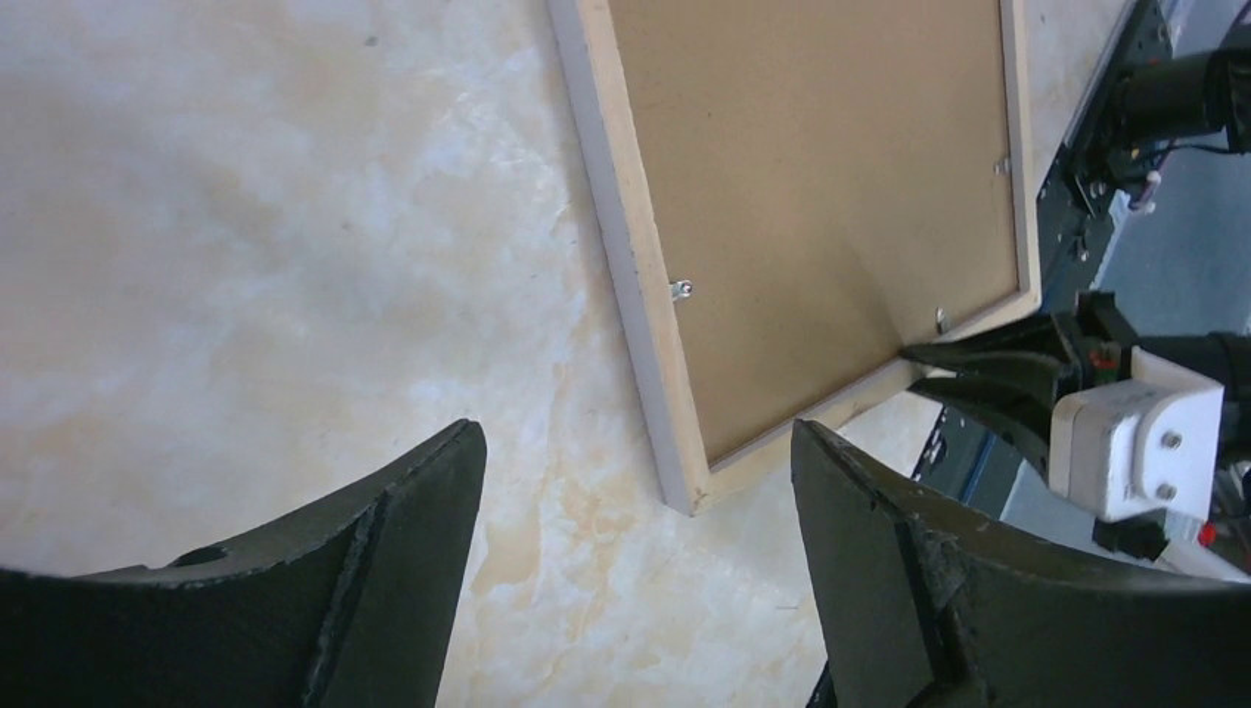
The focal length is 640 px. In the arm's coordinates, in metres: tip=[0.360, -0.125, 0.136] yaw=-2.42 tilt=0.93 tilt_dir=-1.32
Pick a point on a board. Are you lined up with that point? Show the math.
Board: pixel (806, 126)
Where the gripper would land, going straight down: (479, 383)
Gap right in the image ≈ 0.165 m
Gap up in the image ≈ 0.121 m
Image right, in the arm's axes = (cos(yaw), sin(yaw)) = (cos(-2.42), sin(-2.42)) = (-0.751, -0.661)
Image up, in the arm's axes = (-sin(yaw), cos(yaw)) = (0.661, -0.751)
Move = gap right × image right + gap up × image up = 0.165 × (-0.751, -0.661) + 0.121 × (0.661, -0.751) = (-0.044, -0.200) m
Goal = tip + move = (0.360, -0.125) + (-0.044, -0.200) = (0.316, -0.325) m
Length of the move = √((-0.044)² + (-0.200)²) = 0.205 m
Lined up (within 0.02 m)? 0.205 ≥ 0.02, so no
